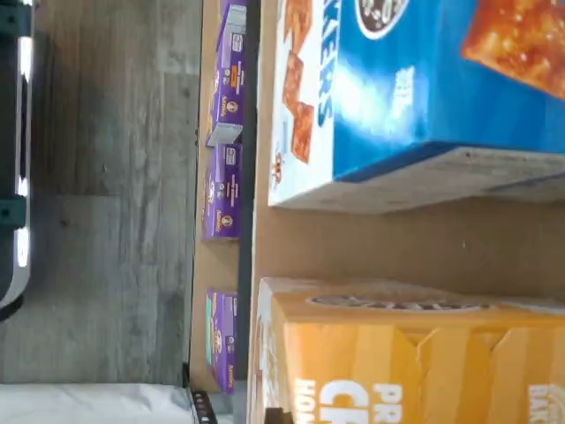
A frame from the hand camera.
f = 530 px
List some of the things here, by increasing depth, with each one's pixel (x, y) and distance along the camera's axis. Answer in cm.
1. blue cracker box: [380, 106], 16.5 cm
2. purple box: [224, 323], 78.0 cm
3. purple box: [222, 212], 78.2 cm
4. purple box: [226, 109], 79.3 cm

